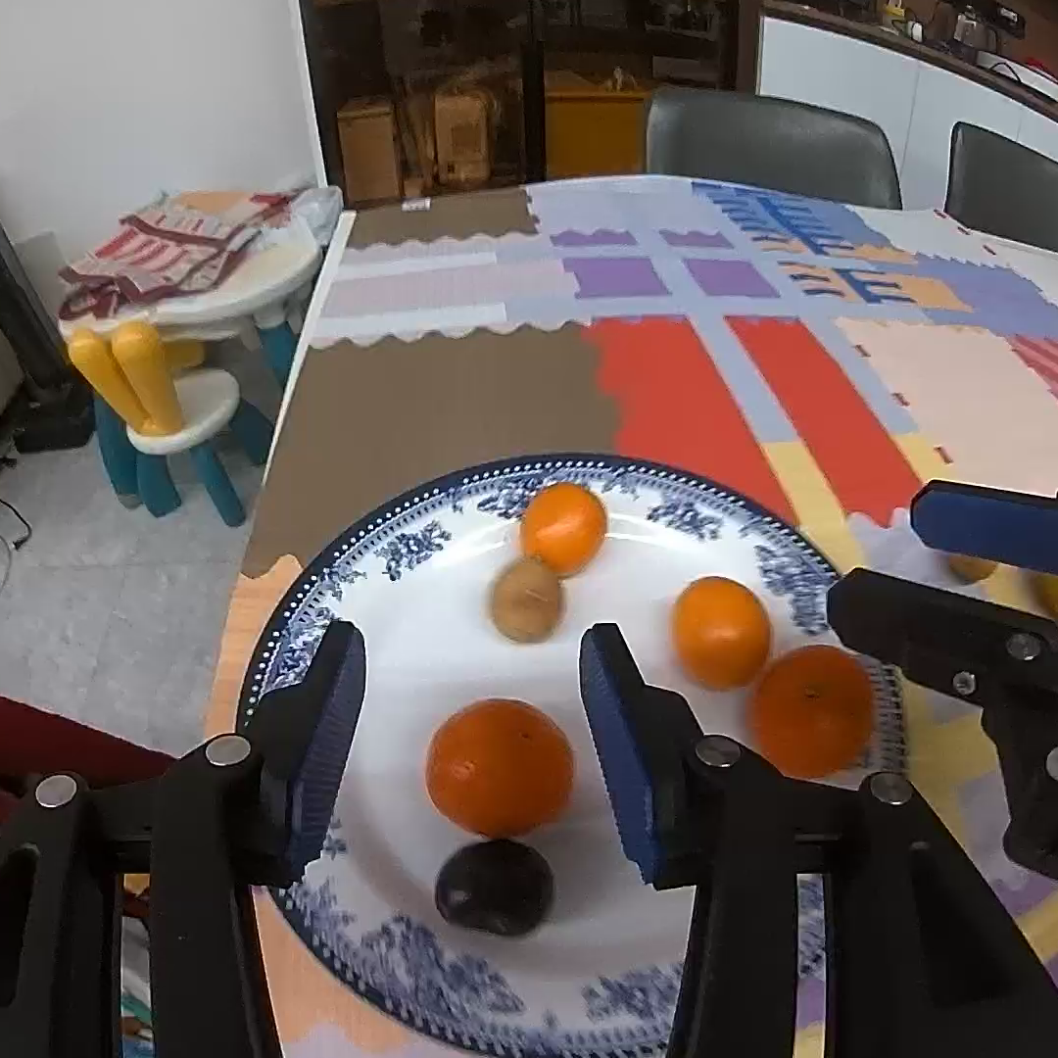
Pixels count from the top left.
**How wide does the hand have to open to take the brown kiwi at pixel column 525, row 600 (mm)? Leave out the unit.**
27

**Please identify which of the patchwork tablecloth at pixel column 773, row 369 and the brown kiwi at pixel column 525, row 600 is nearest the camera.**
brown kiwi

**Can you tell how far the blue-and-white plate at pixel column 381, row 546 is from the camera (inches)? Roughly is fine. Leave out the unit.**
9

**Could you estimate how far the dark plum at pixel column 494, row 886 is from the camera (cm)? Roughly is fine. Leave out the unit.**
12

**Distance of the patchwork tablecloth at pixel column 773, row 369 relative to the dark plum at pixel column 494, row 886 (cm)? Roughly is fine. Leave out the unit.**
30

